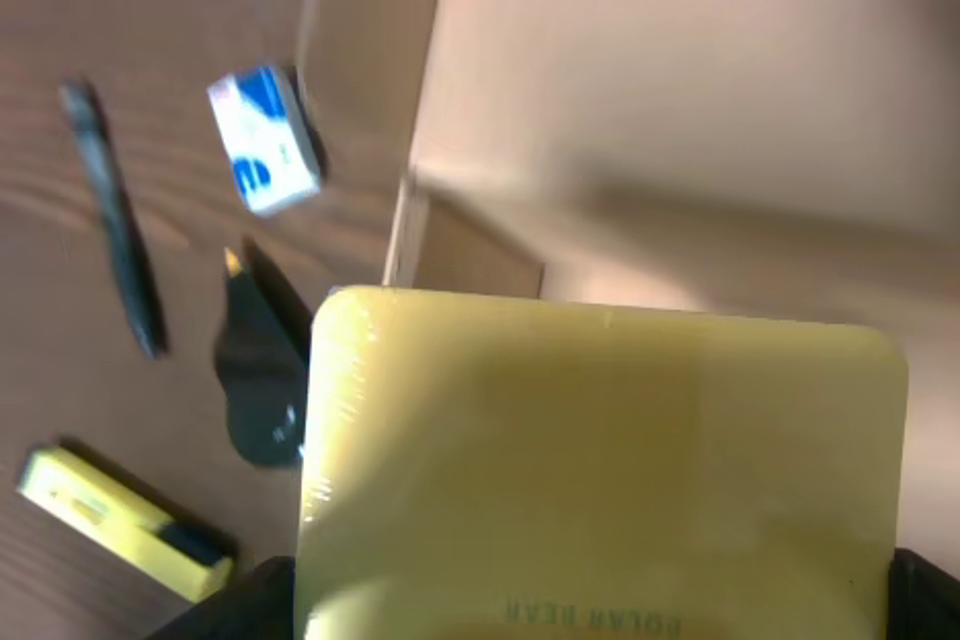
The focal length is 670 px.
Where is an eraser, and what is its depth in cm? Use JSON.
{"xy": [251, 95], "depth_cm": 27.4}
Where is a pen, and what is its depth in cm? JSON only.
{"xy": [128, 257], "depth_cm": 30.0}
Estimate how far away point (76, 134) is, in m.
0.314
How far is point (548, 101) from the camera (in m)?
0.150
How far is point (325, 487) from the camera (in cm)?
8.7
